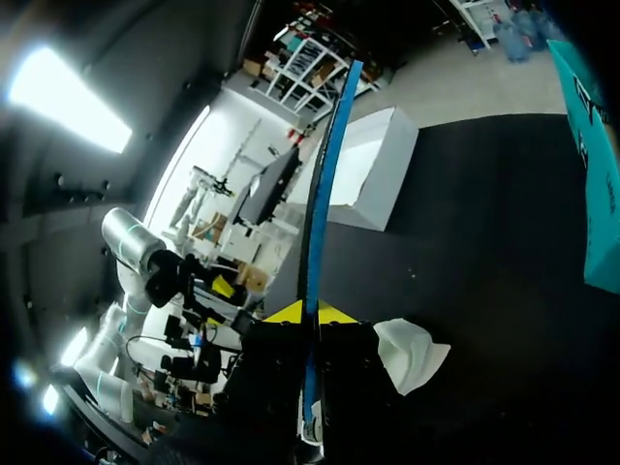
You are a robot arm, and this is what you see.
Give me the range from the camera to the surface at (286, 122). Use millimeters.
4491 mm
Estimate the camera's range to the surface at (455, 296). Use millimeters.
227 mm
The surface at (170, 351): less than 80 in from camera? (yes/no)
no
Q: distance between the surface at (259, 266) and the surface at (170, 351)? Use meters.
3.440 m
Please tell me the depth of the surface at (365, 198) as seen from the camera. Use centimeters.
37.8 cm
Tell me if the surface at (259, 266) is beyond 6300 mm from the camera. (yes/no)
no
